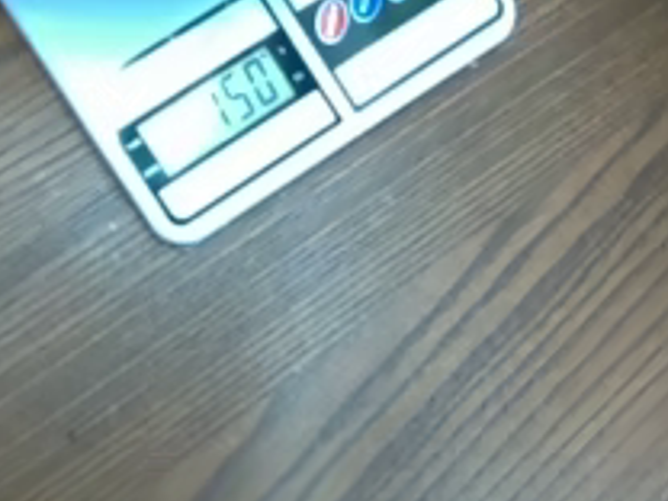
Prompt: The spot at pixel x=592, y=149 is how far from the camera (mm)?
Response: Looks like 390 mm.

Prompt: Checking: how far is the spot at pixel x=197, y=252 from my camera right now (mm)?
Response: It's about 366 mm away.

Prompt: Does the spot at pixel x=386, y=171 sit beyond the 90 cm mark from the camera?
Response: No.

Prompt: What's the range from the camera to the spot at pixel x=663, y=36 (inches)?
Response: The depth is 15.7 in.

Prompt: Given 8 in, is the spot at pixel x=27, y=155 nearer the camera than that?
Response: No.

